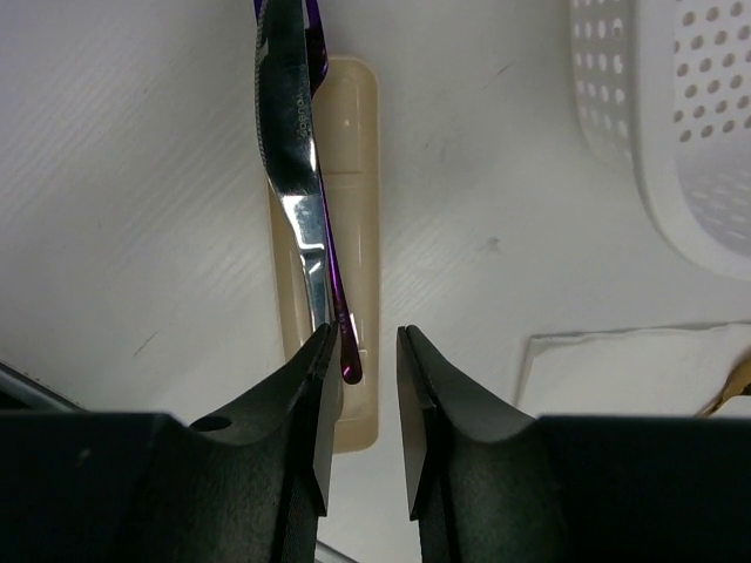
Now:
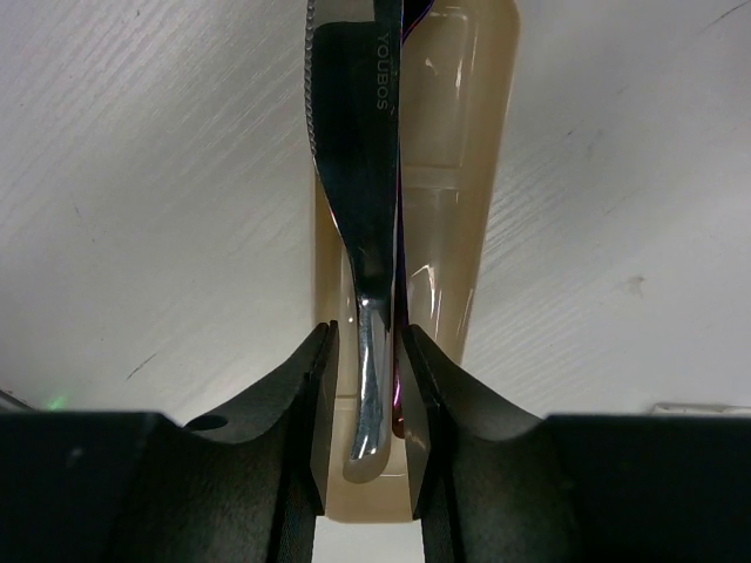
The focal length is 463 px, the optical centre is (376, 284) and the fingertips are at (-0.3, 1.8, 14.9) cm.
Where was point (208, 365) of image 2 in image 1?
[199, 342]
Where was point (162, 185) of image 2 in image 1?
[160, 201]
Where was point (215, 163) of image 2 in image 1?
[197, 183]
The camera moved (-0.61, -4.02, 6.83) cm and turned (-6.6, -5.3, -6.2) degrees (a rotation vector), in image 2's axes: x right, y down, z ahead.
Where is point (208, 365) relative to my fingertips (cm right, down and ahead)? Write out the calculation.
Same point in image 1: (199, 342)
Lens distortion: small
With the camera's turn undone = (199, 342) rotated by (6.6, 5.3, 6.2) degrees = (245, 271)
Shift in y = 271 - 365 = -94 px
Pixels from centre = 271 - 284 = -13 px
Depth = (focal length × move down - pixels from centre × move ahead) / shift = (463 × (-4.02) - (-13) × 6.83) / (-94) = (-1861.26 - (-88.79)) / (-94) = -1772.47 / (-94) = 18.9 cm
Right of the camera = (x - centre x) × depth / focal length = (208 - 376) × 18.9 / 463 = -6.9 cm
Down from the camera = (y - centre y) × depth / focal length = (365 - 284) × 18.9 / 463 = 3.3 cm
From the fingertips = (right, down, depth) - fingertips = (-6.9, 3.3, 18.9) - (-0.3, 1.8, 14.9) = (-6.6, 1.5, 4.0) cm
If I closed now, would that point be between the fingertips? no
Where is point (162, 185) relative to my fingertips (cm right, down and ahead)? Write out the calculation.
Same point in image 1: (160, 201)
Lens distortion: small
With the camera's turn undone = (160, 201) rotated by (6.6, 5.3, 6.2) degrees = (217, 128)
Shift in y = 128 - 185 = -57 px
Pixels from centre = 128 - 284 = -156 px
Depth = (focal length × move down - pixels from centre × move ahead) / shift = (463 × (-4.02) - (-156) × 6.83) / (-57) = (-1861.26 - (-1065.48)) / (-57) = -795.78 / (-57) = 14.0 cm
Right of the camera = (x - centre x) × depth / focal length = (162 - 376) × 14.0 / 463 = -6.5 cm
Down from the camera = (y - centre y) × depth / focal length = (185 - 284) × 14.0 / 463 = -3.0 cm
From the fingertips = (right, down, depth) - fingertips = (-6.5, -3.0, 14.0) - (-0.3, 1.8, 14.9) = (-6.2, -4.8, -0.9) cm
If I closed now, would that point be between the fingertips? no
